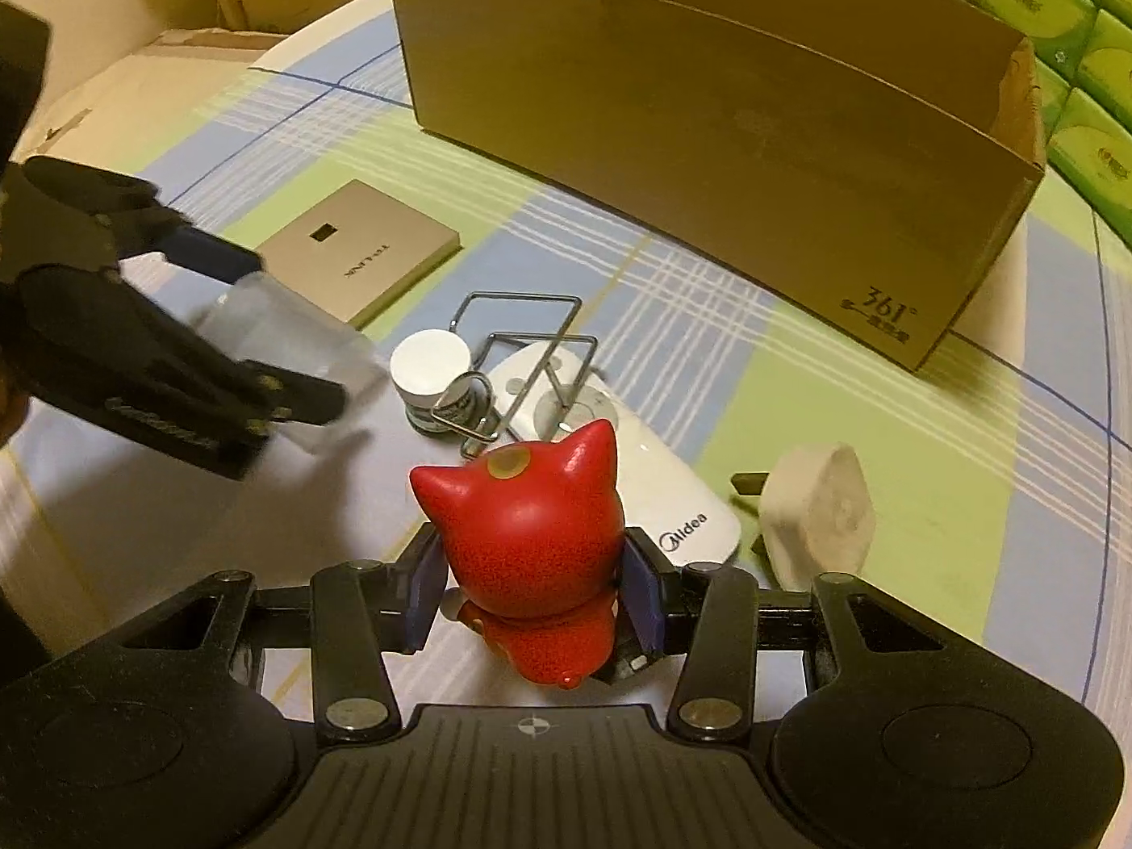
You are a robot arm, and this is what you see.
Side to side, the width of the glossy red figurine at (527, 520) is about 35 mm.
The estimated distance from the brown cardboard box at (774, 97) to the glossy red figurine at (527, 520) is 189 mm.
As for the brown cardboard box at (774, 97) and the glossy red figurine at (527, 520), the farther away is the brown cardboard box.
